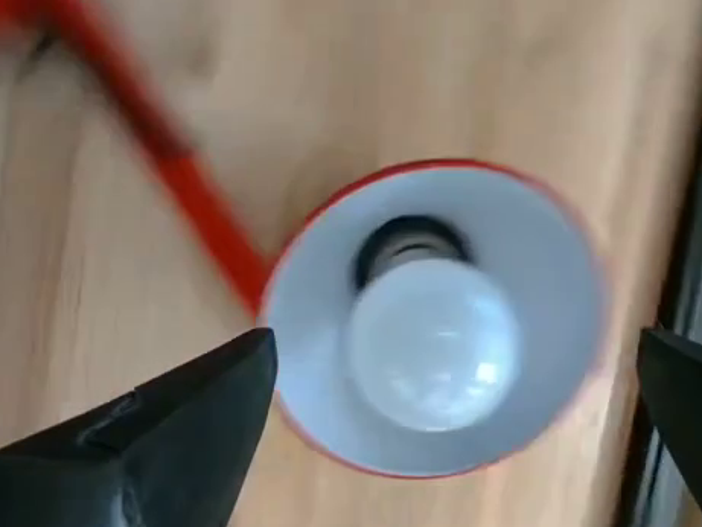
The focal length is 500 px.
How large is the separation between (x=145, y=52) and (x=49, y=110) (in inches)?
2.06

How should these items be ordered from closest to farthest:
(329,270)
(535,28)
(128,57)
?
(329,270), (128,57), (535,28)

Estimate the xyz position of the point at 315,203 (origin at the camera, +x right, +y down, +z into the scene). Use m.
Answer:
(-0.018, -0.034, 0.280)

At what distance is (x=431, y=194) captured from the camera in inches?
6.00

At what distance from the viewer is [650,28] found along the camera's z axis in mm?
307

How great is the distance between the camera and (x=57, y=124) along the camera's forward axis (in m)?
0.253

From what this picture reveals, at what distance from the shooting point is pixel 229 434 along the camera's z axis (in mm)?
88

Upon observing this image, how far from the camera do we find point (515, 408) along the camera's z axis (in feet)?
0.573

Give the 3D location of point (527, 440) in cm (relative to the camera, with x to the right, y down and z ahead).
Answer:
(6.6, 6.6, 17.5)

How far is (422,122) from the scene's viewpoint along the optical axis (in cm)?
28.6

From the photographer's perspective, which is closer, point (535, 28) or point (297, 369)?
point (297, 369)

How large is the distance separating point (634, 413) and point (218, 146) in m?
0.340

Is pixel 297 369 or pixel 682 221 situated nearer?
pixel 297 369

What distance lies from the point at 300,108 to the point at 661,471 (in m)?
0.361

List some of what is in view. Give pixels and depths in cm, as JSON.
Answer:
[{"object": "lightbulb", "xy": [430, 343], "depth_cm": 15.3}]

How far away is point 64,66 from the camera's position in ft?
0.819

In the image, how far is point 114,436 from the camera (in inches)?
2.56

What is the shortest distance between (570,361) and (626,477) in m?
0.248
